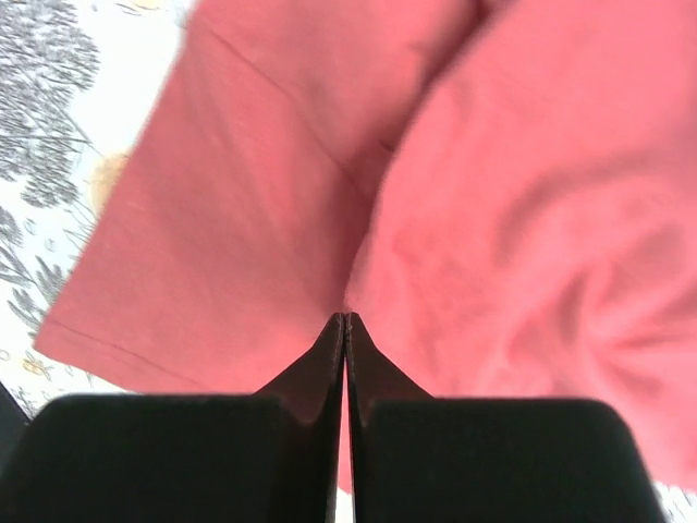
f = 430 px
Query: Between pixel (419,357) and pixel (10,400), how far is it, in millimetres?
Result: About 213 millimetres.
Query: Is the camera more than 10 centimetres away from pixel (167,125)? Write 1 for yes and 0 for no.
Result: 1
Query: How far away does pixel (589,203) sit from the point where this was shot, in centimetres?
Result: About 16.2 centimetres.
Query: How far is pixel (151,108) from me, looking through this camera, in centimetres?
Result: About 16.0 centimetres.
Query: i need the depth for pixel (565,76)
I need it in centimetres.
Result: About 14.6 centimetres.
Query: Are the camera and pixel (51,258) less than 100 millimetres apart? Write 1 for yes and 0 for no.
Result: 0
